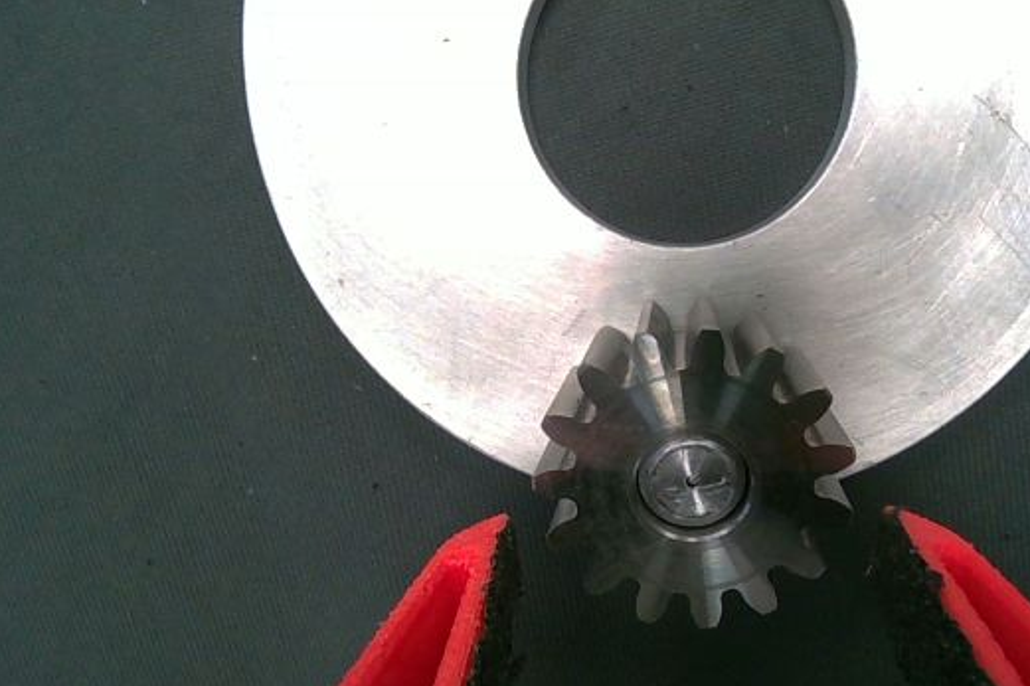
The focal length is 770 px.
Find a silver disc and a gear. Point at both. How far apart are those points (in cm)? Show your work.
Silver disc: pixel (955, 214), depth ≈ 11.7 cm
Gear: pixel (696, 453), depth ≈ 9.5 cm
Gap across the image ≈ 5.4 cm
Depth gap = 11.7 - 9.5 = 2.2 cm
Distance = sqrt(gap across the image^2 + depth gap^2) = sqrt(5.4^2 + 2.2^2) = 5.8 cm
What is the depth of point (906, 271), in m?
0.120
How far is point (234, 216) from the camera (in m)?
0.128
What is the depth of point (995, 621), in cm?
7.5
